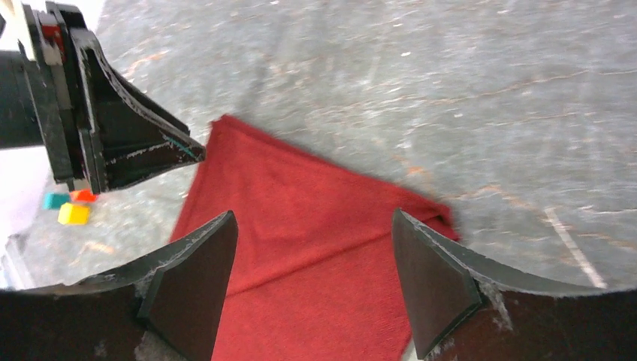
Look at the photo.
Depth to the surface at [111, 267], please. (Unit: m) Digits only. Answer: 0.422
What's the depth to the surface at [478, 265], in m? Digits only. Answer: 0.086
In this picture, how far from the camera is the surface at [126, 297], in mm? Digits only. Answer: 64
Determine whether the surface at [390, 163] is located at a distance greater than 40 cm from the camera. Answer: no
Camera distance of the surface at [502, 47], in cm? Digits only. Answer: 20.3
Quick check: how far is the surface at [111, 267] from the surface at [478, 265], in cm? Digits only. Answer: 46.7
